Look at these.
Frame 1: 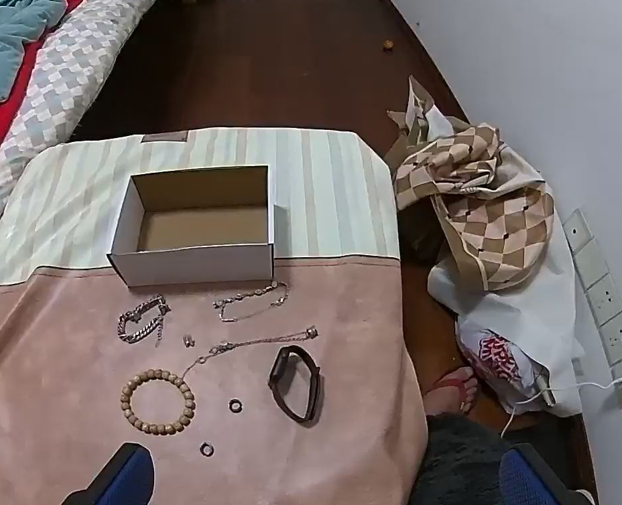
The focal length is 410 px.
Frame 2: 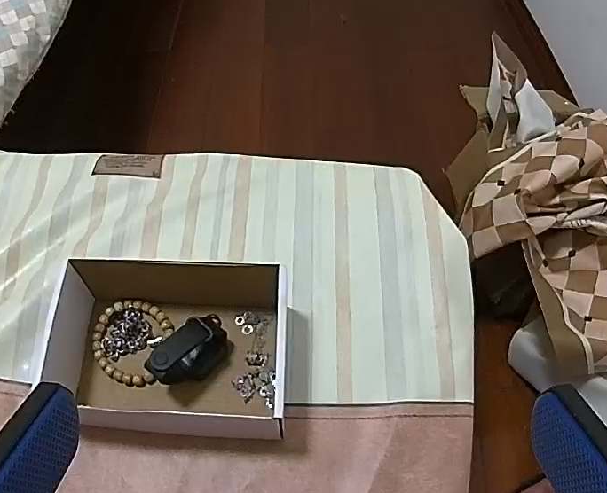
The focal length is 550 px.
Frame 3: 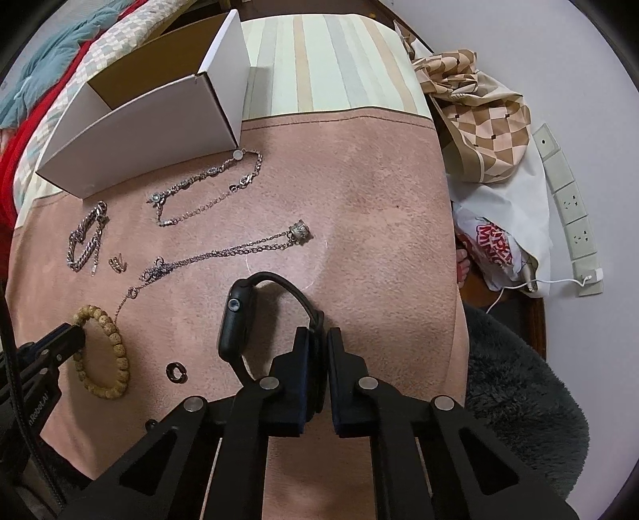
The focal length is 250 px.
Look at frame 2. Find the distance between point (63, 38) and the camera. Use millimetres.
1386
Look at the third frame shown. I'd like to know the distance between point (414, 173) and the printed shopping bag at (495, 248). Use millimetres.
402
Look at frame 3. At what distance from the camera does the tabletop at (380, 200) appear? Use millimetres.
143
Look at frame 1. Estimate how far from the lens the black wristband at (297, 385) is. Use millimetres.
409
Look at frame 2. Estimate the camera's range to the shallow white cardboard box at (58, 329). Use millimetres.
393
